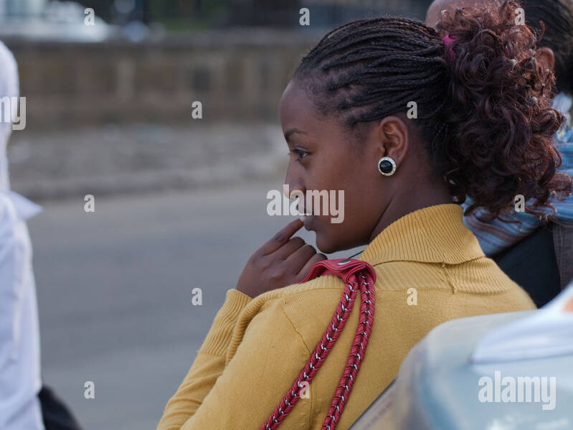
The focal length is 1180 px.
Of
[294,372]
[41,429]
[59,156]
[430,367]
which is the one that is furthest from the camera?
[59,156]

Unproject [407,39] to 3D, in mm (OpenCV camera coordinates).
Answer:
(189, -272, 1839)

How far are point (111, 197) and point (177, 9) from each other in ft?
16.6

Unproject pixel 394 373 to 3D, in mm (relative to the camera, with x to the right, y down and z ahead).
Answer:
(151, 221, 1637)

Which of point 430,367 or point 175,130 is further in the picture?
point 175,130

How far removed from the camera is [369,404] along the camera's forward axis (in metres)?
1.63

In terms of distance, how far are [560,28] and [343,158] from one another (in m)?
0.88

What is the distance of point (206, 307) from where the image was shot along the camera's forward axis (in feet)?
23.0

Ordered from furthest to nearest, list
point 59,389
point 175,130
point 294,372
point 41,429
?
1. point 175,130
2. point 59,389
3. point 41,429
4. point 294,372

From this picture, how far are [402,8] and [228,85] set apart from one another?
2775mm

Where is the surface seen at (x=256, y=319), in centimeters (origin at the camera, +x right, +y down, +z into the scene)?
(-4, 15, 167)

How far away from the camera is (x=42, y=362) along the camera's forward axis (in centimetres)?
593

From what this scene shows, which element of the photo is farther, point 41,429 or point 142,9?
point 142,9

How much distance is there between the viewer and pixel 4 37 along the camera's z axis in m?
12.7

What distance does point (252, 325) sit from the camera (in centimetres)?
167

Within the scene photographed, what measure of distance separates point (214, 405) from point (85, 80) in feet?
39.0

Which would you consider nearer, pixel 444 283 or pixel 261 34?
pixel 444 283

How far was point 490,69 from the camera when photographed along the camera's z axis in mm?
1793

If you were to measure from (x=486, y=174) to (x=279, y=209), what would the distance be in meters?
0.60

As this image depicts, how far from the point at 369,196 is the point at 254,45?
1247 centimetres

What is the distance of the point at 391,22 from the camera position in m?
1.87

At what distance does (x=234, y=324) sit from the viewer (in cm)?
176

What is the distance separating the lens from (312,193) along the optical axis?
5.93 ft
